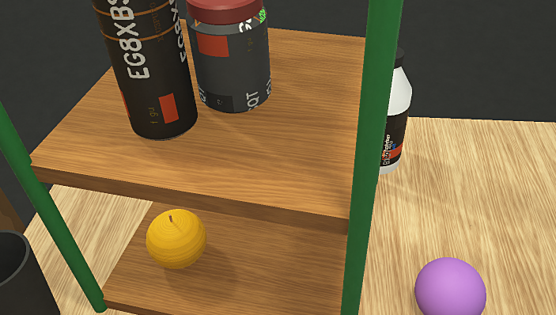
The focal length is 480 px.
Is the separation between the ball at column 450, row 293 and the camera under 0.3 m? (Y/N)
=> N
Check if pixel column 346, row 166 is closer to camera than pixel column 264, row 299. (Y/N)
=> Y
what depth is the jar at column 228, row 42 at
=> 0.350 m
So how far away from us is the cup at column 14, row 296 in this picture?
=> 0.427 m
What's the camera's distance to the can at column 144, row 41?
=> 0.317 m
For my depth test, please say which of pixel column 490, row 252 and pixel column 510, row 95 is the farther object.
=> pixel column 510, row 95
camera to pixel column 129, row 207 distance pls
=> 0.609 m
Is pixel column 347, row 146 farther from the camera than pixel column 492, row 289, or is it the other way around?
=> pixel column 492, row 289
